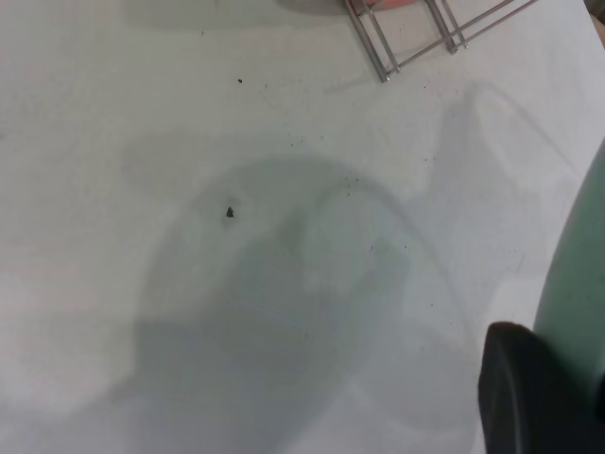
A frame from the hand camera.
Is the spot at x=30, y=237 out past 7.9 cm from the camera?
Yes.
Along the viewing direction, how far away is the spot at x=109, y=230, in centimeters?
Around 20.8 cm.
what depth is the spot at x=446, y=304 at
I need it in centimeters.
Around 32.0 cm.
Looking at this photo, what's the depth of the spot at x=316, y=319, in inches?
Around 10.2 in.
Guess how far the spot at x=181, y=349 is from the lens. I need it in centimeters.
Around 21.7 cm.
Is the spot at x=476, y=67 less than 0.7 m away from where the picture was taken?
Yes.
